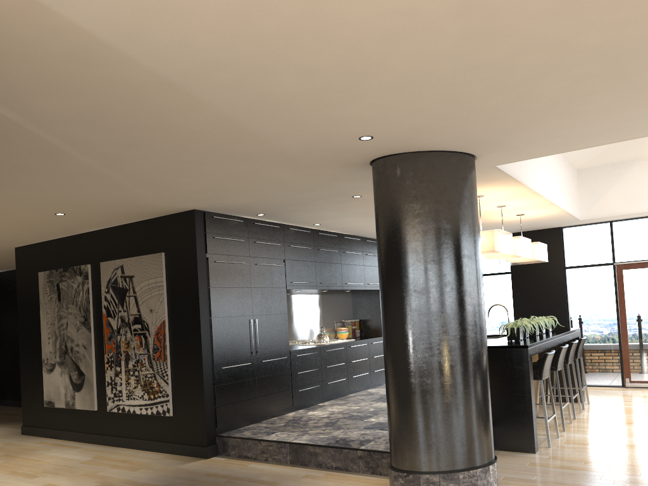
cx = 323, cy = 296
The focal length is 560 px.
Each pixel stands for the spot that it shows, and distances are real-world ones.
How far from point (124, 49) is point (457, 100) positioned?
75.1 inches

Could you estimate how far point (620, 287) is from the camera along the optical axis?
358 inches

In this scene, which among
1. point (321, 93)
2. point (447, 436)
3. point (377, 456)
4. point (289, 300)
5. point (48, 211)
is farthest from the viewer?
point (289, 300)

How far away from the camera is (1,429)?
861 centimetres

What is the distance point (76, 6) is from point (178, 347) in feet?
15.0

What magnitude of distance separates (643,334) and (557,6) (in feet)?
26.2

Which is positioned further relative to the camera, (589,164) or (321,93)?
(589,164)

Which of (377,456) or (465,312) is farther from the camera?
(377,456)

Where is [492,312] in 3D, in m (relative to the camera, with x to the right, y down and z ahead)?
(3.12, 0.30, 10.32)

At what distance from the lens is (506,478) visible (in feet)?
15.7

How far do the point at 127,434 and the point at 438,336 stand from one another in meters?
4.33

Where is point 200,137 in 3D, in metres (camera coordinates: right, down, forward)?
(-0.83, -1.07, 3.76)

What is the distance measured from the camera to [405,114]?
3.56 metres

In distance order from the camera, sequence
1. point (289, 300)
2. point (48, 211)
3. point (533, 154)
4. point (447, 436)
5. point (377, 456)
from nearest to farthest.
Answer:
1. point (447, 436)
2. point (533, 154)
3. point (377, 456)
4. point (48, 211)
5. point (289, 300)

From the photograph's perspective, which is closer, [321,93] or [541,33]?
[541,33]

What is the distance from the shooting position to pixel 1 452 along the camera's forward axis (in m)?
6.99

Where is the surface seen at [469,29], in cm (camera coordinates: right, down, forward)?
(65, -120, 250)

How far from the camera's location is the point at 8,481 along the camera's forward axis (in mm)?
5641

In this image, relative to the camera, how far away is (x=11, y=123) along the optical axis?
10.8 ft

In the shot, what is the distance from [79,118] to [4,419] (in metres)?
8.12

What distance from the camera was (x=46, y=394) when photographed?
772 centimetres

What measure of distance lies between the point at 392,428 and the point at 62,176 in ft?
11.0

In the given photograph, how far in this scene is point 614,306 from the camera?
9226mm
